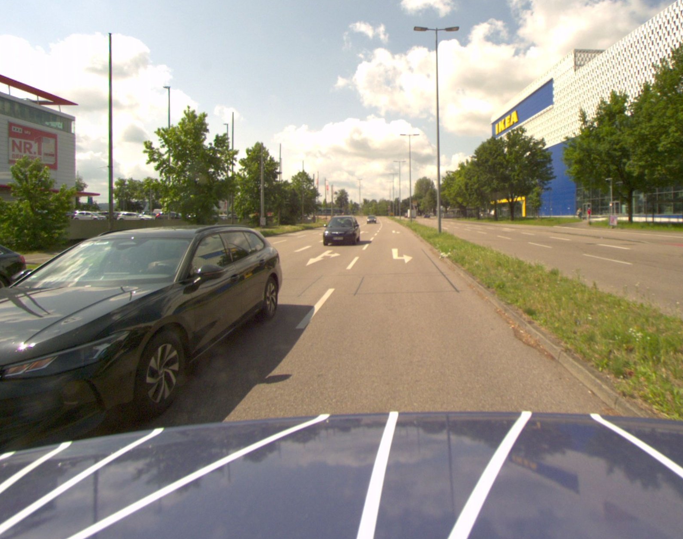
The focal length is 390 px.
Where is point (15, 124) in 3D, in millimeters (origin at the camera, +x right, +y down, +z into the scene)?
(-63959, -29315, 84593)

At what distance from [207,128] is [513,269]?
2990cm

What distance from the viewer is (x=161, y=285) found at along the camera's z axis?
4940mm

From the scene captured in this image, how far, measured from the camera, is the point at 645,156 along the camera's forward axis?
93.3 ft

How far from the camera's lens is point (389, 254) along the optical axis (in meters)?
15.7

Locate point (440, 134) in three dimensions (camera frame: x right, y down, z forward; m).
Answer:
(5.68, -7.67, 21.11)

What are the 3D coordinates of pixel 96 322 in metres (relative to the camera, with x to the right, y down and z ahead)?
(-1.87, 0.38, 3.44)

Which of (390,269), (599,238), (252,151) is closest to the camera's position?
(390,269)

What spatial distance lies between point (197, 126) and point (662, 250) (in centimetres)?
3325

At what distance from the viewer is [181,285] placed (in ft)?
16.2

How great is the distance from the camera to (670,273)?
9.64 metres

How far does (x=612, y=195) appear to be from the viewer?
32.2m

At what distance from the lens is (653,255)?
14248 mm

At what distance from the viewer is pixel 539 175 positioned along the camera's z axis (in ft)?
182

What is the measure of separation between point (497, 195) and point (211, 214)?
5339cm

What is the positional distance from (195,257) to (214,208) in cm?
2912

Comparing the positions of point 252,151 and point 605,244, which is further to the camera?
point 252,151

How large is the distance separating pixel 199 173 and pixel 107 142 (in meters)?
10.8

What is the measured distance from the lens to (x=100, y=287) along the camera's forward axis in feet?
17.0

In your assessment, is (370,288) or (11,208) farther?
(11,208)

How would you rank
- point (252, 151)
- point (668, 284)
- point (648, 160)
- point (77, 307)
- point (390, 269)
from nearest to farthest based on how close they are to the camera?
1. point (77, 307)
2. point (668, 284)
3. point (390, 269)
4. point (648, 160)
5. point (252, 151)

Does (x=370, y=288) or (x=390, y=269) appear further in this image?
(x=390, y=269)

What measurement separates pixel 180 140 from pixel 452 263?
27239mm
